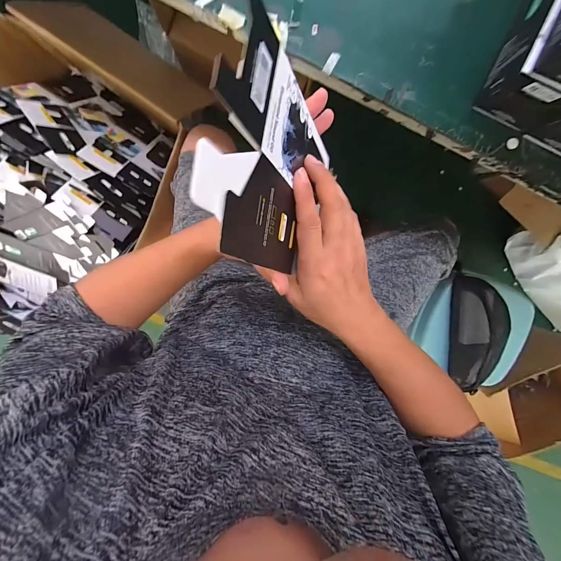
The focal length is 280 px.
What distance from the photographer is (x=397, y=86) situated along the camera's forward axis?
0.337m

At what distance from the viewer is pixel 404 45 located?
0.331 m

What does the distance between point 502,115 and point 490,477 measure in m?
0.410

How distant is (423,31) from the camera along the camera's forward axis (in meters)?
0.333

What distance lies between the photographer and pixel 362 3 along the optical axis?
0.320 m

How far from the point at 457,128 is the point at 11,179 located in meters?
0.782

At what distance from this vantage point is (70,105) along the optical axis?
62.2cm

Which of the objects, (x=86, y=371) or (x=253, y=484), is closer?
(x=253, y=484)

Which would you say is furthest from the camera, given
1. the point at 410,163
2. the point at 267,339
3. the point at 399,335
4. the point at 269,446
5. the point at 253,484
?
the point at 410,163

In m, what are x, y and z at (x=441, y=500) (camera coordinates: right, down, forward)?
(0.157, 0.215, 0.275)

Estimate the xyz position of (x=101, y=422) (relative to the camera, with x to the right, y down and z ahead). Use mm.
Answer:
(-131, 103, 206)

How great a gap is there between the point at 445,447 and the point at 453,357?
46.3 centimetres

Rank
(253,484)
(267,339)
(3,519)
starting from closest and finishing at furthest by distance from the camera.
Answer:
(3,519), (253,484), (267,339)

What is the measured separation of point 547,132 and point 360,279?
0.969 feet

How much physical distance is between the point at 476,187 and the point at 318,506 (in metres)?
1.259

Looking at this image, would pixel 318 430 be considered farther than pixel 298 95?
Yes

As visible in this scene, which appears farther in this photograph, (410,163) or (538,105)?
(410,163)

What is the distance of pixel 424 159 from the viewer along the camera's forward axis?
1160 mm

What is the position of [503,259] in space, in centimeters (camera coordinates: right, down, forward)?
(93.0, -8.6, 117.8)

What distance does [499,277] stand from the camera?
4.076 ft

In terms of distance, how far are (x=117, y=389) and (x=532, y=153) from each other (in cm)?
53.4

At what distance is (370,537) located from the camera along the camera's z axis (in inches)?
8.21

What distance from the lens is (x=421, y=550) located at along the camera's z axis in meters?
0.211
